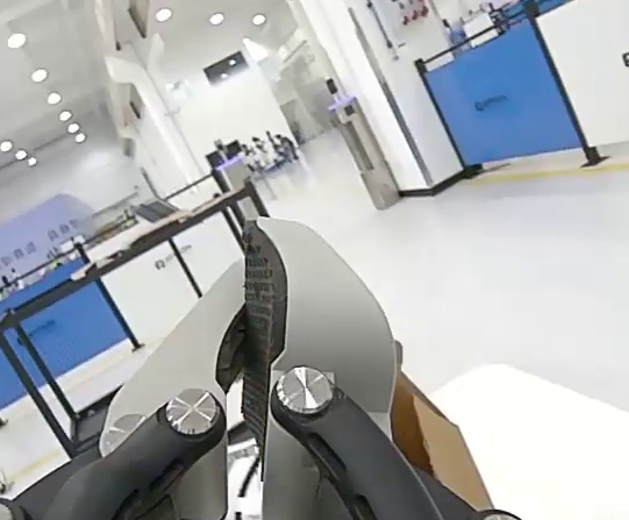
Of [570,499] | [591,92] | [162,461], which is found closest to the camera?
[162,461]

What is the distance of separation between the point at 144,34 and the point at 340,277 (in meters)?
6.508

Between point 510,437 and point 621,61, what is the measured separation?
3.230m

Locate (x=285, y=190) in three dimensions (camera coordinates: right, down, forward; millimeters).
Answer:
(-360, -683, 5643)

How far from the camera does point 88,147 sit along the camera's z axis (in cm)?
619.7

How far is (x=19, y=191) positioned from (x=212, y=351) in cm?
677.2

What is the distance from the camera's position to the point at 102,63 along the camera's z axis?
6050 mm

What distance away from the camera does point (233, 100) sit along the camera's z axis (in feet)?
18.744

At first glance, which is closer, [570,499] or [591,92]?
[570,499]

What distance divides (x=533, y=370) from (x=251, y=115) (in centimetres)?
445.2

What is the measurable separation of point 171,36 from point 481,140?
3493 mm

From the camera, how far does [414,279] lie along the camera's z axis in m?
3.283

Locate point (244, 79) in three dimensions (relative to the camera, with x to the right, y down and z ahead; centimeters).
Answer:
(-78.3, -184.7, 570.7)

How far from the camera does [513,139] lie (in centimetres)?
419.1

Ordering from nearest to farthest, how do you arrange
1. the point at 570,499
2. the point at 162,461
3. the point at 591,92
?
the point at 162,461 < the point at 570,499 < the point at 591,92

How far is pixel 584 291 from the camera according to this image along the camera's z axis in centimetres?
229.4

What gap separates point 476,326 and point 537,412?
68.19 inches

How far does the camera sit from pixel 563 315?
2.205 m

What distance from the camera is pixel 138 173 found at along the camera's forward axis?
588.8 centimetres

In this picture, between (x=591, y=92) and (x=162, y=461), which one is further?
(x=591, y=92)

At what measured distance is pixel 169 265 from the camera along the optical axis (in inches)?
171.05

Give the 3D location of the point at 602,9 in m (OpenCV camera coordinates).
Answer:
(1.630, -1.421, 3.202)
